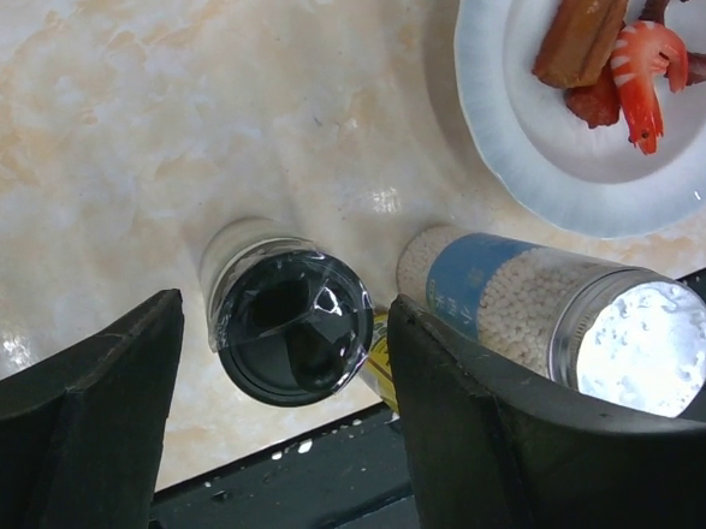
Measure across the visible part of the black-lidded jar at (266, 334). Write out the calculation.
True size ≈ 6.0 cm
Opposite edges: (234, 384), (321, 249)
Size in the image = √((321 − 234)² + (384 − 249)²) = 161 px
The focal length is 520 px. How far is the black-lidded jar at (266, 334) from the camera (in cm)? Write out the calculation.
Distance from the camera = focal length × true size ÷ size in the image = 520 × 6.0 ÷ 161 = 19.4 cm
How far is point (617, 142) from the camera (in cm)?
32.2
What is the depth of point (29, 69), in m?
0.266
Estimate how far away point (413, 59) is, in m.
0.303
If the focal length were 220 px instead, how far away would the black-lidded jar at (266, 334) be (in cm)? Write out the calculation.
Distance from the camera = focal length × true size ÷ size in the image = 220 × 6.0 ÷ 161 = 8.2 cm
